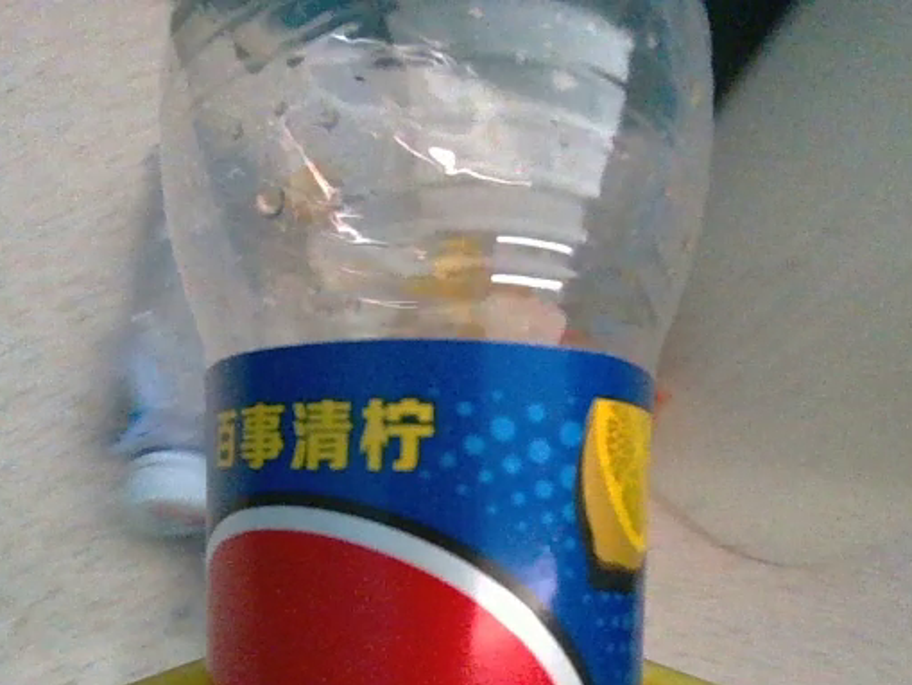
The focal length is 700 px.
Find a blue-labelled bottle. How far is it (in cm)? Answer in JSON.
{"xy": [447, 483], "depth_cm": 4.9}
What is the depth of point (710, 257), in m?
0.304
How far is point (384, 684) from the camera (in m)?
0.048
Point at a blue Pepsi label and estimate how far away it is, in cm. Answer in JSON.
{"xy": [427, 546], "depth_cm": 4.9}
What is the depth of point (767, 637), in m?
0.350
